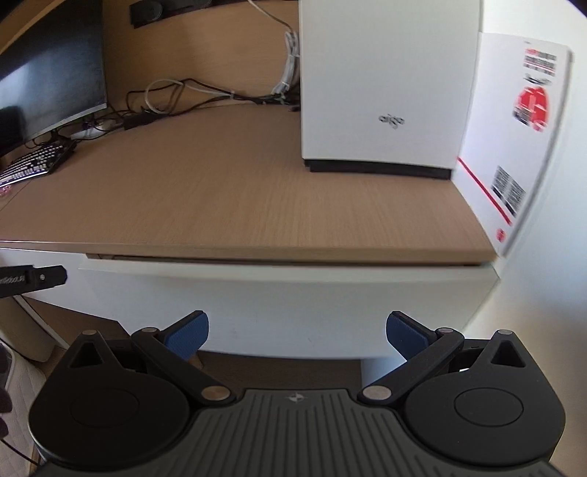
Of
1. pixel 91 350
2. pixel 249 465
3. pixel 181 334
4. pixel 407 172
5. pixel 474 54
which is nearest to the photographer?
pixel 249 465

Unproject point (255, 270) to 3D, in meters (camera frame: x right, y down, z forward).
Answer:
(-0.038, 0.017, 0.255)

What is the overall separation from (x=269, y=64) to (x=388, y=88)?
466 millimetres

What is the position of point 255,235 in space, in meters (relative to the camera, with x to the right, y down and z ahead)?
(-0.038, -0.016, 0.249)

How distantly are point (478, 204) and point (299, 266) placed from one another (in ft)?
0.752

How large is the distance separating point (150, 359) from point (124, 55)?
914 millimetres

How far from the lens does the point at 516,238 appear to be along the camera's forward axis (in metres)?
0.214

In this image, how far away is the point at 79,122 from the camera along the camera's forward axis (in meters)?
0.626

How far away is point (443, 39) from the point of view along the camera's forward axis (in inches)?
8.82

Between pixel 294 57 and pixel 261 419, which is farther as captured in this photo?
pixel 294 57

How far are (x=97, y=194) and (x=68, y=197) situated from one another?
0.077 m

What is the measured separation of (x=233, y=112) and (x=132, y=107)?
14.58 inches

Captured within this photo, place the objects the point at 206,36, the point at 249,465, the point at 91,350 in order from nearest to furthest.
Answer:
the point at 249,465, the point at 91,350, the point at 206,36

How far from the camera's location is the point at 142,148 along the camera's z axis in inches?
17.76

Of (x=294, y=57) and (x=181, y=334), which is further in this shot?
(x=294, y=57)

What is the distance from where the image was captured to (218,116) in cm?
58.6

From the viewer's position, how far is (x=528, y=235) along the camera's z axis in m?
0.195

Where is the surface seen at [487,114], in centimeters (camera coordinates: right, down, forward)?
(21.6, -15.5, 22.4)

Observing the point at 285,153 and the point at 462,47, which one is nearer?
the point at 462,47

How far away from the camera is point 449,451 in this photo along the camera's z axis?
3.5cm

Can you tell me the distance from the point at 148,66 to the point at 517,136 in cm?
87.5

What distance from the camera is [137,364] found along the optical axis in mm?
77

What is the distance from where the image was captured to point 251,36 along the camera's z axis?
1.816 ft
